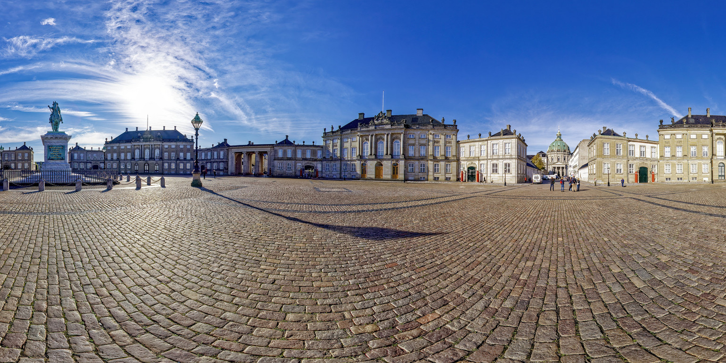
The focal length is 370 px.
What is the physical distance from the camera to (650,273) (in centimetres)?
562

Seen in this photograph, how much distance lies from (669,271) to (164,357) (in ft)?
22.1

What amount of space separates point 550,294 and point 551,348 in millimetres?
1374

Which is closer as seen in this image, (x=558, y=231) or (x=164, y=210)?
(x=558, y=231)

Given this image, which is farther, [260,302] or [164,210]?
[164,210]

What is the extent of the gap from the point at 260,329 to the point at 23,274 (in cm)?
398

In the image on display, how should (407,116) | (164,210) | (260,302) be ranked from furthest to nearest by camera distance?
1. (407,116)
2. (164,210)
3. (260,302)

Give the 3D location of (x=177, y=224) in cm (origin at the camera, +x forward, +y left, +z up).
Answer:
(936, 475, -110)

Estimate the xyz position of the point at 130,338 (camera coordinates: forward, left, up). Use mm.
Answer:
(3430, 2185, -1467)

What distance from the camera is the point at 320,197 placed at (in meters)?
20.2

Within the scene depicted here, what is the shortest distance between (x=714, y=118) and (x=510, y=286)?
77.5 m

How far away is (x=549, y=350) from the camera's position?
3.37 meters

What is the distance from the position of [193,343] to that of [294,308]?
110 centimetres

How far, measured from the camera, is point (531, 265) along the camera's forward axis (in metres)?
5.88

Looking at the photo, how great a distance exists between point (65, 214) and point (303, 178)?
51.2 meters

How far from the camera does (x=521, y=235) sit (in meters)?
8.54

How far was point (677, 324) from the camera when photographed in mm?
3912

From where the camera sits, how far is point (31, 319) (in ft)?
12.3

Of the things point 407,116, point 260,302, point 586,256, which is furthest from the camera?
point 407,116

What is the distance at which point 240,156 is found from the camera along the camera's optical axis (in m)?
78.1

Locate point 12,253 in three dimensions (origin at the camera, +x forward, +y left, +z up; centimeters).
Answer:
(602, 587, -121)

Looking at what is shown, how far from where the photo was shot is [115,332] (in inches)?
140

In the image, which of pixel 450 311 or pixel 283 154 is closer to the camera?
pixel 450 311
